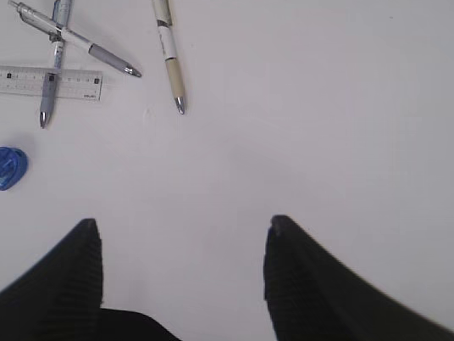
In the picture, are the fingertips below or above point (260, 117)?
below
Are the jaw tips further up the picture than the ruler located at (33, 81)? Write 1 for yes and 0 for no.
0
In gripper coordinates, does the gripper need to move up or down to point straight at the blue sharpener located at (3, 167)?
down
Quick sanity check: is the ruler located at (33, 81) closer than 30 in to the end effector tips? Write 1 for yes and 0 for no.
1
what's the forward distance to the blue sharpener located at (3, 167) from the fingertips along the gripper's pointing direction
0.27 m
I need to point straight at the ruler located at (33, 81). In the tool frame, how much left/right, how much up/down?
left: 0.15 m, down: 0.05 m
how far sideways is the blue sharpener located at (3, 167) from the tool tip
left: 0.17 m
